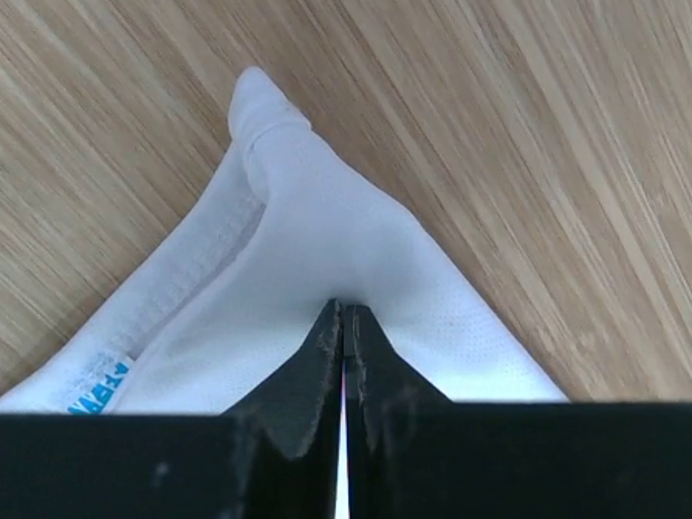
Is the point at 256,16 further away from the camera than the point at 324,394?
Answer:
Yep
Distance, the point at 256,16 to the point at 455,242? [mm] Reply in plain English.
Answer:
Measured in 3D, the distance from the point at 256,16 to the point at 455,242 is 70 mm.
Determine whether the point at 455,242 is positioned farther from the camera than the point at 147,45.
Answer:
Yep
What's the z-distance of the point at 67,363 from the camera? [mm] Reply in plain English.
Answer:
Measured from the camera, the point at 67,363 is 146 mm away.
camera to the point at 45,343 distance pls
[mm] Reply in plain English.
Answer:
The range from the camera to the point at 45,343 is 146 mm.
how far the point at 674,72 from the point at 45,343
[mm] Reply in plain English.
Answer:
A straight line from the point at 674,72 to the point at 45,343 would be 164 mm long.
